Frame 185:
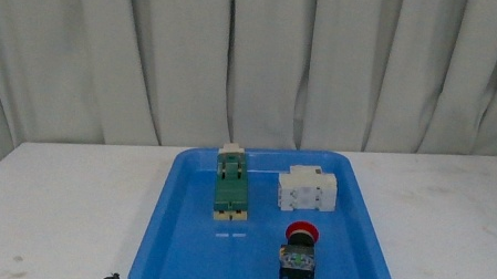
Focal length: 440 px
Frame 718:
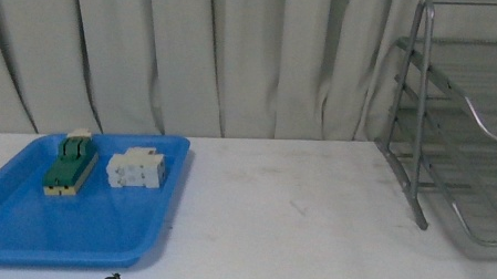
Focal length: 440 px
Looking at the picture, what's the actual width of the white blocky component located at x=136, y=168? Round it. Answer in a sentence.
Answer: My estimate is 3 inches.
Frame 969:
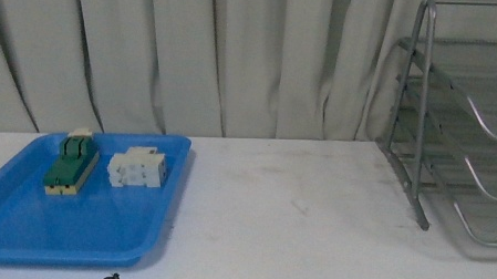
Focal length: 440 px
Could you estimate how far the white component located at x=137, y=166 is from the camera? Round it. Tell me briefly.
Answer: Close to 25 inches.
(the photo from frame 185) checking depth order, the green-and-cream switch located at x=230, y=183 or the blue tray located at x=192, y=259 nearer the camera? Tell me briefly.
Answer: The blue tray.
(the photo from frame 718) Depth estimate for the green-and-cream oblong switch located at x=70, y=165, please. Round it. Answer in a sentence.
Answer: It's about 26 inches away.
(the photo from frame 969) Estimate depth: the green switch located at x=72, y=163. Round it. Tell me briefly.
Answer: 26 inches.
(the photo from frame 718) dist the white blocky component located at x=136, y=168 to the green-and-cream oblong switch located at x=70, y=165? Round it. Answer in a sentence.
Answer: They're about 4 inches apart.
